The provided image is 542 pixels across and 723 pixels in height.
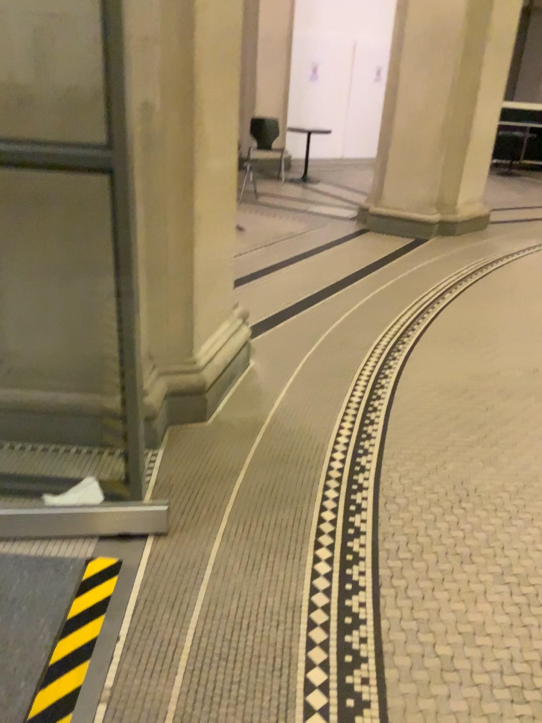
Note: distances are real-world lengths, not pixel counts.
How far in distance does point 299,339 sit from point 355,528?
162 cm

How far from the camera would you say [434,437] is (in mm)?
2586

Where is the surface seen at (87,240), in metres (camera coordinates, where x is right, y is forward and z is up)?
(-0.66, 2.17, 0.41)

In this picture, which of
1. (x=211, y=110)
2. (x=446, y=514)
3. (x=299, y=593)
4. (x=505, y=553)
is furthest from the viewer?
(x=211, y=110)

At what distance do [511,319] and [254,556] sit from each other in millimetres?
2780

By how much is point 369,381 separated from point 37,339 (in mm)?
1608

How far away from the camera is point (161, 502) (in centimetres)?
207

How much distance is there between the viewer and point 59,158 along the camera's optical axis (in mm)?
1646

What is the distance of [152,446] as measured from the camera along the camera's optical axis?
6.97 ft

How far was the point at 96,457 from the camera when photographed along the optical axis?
228 centimetres

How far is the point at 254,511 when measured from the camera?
6.82 feet

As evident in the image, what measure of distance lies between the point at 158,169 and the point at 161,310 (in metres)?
0.55

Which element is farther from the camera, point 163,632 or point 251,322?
point 251,322

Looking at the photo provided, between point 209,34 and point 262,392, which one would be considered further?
point 262,392

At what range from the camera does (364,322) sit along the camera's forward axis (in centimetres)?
382

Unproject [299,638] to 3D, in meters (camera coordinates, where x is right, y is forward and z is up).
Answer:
(0.08, 1.62, -0.77)

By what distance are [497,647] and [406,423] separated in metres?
1.16

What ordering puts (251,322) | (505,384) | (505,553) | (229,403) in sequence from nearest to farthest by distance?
(505,553), (229,403), (505,384), (251,322)

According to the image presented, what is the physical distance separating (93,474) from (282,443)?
2.49 ft

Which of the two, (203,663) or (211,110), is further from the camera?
(211,110)

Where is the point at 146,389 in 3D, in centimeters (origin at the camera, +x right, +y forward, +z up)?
(-44, 216, -13)

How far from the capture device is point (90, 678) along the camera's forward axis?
57.9 inches

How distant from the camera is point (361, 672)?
1538 mm
